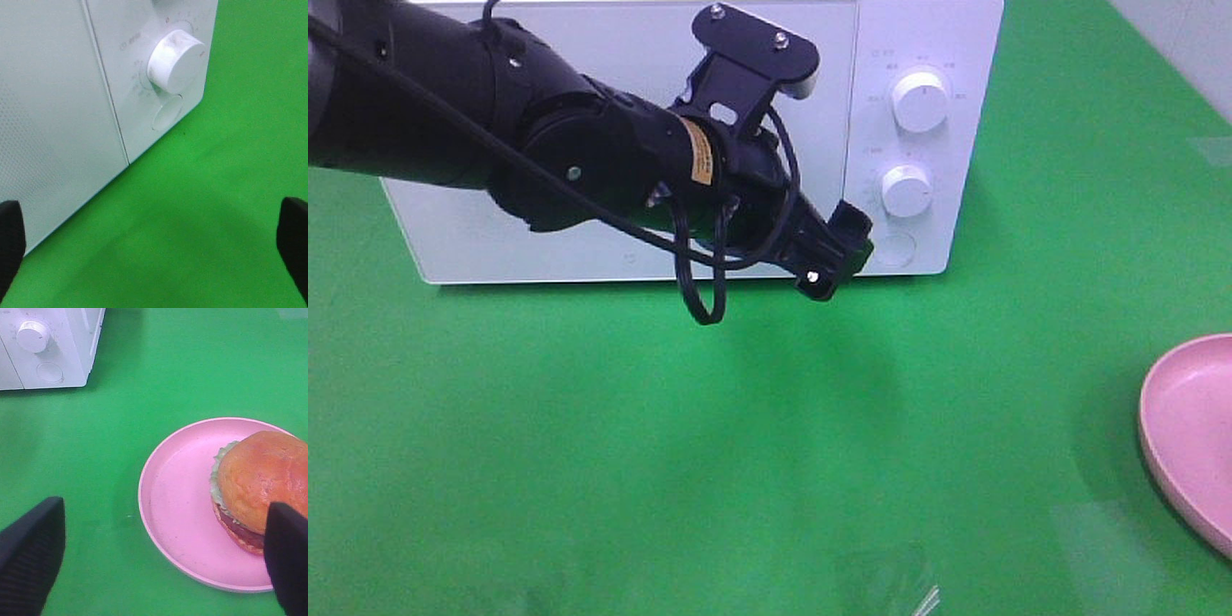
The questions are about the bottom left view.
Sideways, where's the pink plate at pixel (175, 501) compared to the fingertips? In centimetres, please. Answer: Right 1.3 cm
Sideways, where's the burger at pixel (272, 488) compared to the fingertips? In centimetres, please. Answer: Right 9.2 cm
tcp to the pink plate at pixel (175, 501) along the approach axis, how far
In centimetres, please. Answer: Roughly 24.5 cm
